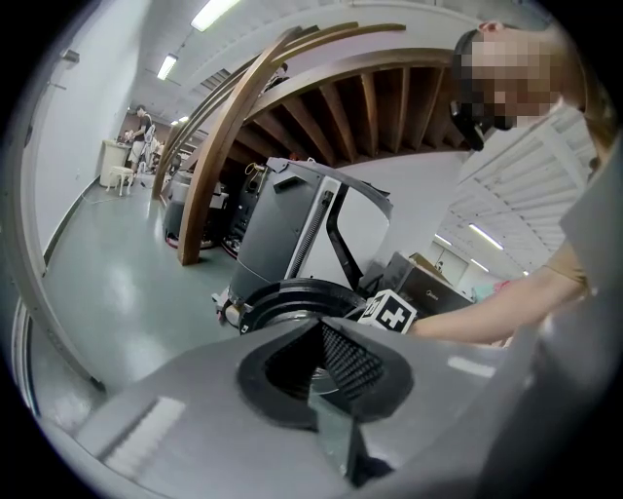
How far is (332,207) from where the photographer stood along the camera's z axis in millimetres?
599

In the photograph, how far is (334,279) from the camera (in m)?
0.646

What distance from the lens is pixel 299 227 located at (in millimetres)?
632

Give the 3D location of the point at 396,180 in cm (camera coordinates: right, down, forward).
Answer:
(98.8, -81.3, 157.7)

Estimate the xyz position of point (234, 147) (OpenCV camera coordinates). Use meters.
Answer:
(-0.833, -1.009, 1.203)

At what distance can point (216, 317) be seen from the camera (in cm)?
79.1

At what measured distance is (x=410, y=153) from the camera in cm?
143.5

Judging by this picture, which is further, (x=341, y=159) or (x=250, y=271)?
(x=341, y=159)

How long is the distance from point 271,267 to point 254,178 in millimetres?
1127

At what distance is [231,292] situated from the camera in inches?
31.05

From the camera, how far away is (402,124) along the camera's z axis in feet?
3.351

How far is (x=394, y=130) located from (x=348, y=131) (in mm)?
465

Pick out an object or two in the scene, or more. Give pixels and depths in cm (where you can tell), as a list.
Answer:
- grey appliance casing [283, 225]: 64.8 cm
- door [283, 298]

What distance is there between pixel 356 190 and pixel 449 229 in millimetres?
5074

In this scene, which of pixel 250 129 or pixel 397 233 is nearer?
pixel 250 129

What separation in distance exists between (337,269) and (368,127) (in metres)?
1.338

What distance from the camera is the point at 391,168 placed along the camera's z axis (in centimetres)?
157.5

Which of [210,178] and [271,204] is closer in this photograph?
[271,204]
